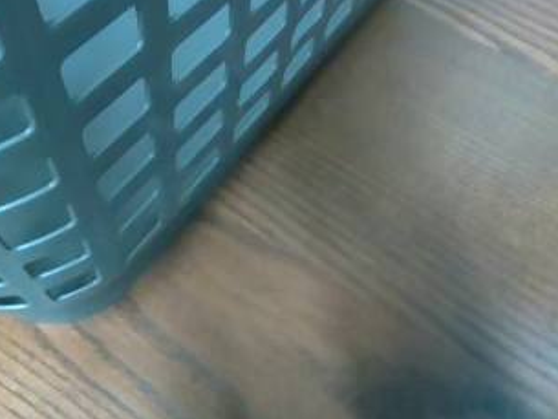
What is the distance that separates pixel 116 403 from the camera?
0.23m

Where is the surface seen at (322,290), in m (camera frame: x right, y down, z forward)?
(0.019, 0.035, 0.257)

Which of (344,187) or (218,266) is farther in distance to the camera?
(344,187)

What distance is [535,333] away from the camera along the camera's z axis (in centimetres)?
25.2

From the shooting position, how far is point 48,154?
0.437 feet

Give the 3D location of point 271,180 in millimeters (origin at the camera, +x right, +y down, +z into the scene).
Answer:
(-4, -14, 286)

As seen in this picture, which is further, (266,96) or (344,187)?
(344,187)

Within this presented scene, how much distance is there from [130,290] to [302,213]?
3.35 inches

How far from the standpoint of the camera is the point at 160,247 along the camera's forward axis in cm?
25.3

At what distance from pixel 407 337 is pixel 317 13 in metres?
0.14

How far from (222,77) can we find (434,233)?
0.434ft

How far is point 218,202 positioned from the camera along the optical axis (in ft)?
0.91

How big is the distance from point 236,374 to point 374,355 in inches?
2.25

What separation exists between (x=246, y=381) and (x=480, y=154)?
16.4cm

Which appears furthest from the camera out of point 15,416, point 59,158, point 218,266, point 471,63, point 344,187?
point 471,63

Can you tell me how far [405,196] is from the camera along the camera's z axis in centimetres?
28.6

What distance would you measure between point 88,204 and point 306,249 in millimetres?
125

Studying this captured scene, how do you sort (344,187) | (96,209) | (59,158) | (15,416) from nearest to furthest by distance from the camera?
(59,158) < (96,209) < (15,416) < (344,187)

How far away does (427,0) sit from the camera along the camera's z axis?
36.2 cm

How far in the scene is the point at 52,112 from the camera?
4.93 inches

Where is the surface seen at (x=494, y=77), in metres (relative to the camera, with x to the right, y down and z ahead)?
(0.118, -0.072, 0.332)

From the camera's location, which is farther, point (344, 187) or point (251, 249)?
point (344, 187)

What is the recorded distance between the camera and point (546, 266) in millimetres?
270
